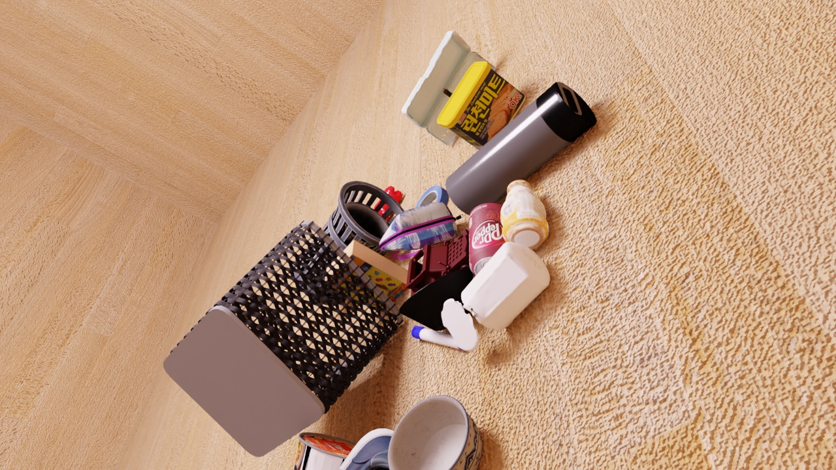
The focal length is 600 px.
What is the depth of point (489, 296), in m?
0.735
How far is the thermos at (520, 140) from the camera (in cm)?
91.6
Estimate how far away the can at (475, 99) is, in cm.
108.1
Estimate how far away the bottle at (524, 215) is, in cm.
83.6
